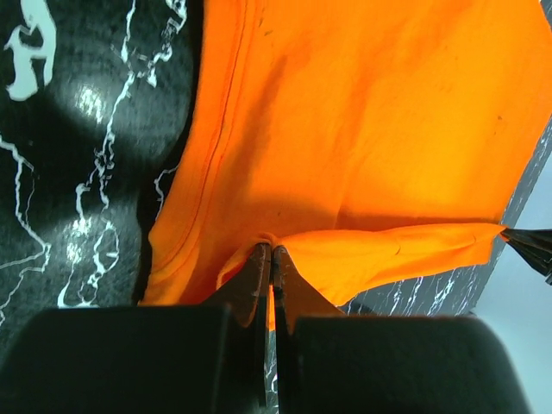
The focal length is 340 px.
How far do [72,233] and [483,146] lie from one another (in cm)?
43.7

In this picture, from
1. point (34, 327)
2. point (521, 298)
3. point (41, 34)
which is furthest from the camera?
point (521, 298)

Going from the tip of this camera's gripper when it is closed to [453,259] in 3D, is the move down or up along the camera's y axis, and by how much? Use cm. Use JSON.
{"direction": "down", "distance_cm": 4.9}

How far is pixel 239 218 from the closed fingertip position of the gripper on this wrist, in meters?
0.056

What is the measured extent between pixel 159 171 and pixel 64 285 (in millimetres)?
68

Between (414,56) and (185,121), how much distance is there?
0.185 meters

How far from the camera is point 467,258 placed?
1.641ft

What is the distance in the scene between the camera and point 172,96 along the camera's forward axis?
151 millimetres

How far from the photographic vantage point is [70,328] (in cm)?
3.2

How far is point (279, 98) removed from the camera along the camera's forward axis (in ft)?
0.606

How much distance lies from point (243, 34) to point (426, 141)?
217 millimetres

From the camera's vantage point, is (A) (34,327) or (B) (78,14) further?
(B) (78,14)

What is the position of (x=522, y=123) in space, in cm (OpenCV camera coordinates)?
(34.2, -12.1, 46.5)

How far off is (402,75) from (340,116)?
6.9 centimetres

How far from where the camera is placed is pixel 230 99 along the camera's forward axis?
0.167 m

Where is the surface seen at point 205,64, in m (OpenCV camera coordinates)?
(-0.033, -0.067, 0.153)

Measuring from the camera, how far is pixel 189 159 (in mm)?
165

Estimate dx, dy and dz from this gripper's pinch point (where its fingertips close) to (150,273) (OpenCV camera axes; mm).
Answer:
(-66, 15, 29)

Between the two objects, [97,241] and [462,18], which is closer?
[97,241]

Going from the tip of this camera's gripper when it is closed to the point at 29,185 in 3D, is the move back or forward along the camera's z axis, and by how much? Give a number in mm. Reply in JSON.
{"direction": "back", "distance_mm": 20}

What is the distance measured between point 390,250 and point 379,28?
0.193 m

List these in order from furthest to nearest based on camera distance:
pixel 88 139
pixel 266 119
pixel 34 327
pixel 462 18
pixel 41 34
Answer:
1. pixel 462 18
2. pixel 266 119
3. pixel 88 139
4. pixel 41 34
5. pixel 34 327

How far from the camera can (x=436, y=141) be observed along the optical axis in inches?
12.71

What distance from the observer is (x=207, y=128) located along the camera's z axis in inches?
6.50

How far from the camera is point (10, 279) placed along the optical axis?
0.451 ft

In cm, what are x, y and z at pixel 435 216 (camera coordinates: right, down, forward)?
(18.5, 0.8, 39.0)

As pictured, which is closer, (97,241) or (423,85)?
(97,241)
